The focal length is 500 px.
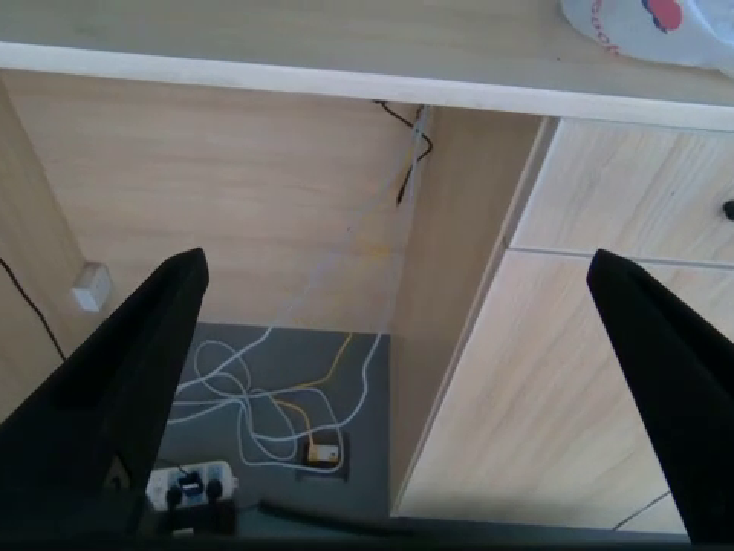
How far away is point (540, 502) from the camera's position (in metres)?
0.923

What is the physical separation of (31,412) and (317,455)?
114.6 cm

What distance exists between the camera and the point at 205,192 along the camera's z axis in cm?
102.2

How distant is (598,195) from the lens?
43.1 cm

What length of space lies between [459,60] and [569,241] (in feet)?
0.643

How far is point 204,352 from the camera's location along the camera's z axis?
1.288 m

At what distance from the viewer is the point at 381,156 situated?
96.4 centimetres

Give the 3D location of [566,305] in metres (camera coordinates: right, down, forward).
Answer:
(0.213, 0.032, 0.528)

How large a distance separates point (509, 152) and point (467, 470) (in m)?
0.585

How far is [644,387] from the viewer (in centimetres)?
10.5

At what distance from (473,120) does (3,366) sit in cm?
83.5

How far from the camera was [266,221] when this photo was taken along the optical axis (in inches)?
42.55

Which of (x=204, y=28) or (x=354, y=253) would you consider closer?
(x=204, y=28)

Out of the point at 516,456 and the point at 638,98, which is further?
the point at 516,456

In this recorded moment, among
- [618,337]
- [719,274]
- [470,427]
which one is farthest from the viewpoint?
[470,427]

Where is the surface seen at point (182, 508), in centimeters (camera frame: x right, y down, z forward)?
(-38.9, 49.4, 103.2)

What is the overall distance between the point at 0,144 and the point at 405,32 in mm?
754

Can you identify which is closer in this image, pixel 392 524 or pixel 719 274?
pixel 719 274

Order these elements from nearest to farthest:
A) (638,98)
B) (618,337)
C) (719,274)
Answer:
(618,337), (638,98), (719,274)

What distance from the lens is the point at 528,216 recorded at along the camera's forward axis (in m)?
0.449

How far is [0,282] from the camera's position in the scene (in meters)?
0.770

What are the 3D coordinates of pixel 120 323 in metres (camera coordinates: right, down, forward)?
(-0.047, 0.009, 0.093)

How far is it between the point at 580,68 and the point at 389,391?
38.63 inches
